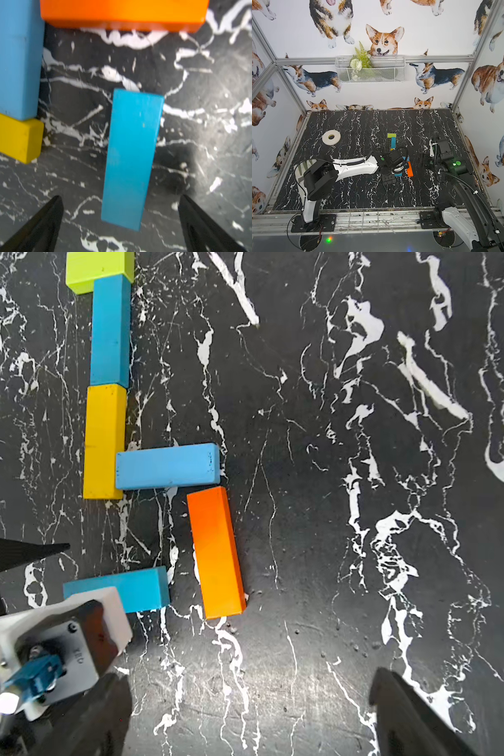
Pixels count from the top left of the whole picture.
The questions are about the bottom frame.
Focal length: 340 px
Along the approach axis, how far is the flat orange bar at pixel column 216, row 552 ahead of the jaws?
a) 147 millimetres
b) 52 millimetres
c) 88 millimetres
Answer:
a)
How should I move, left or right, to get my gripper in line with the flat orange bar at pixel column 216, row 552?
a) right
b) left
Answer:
b)
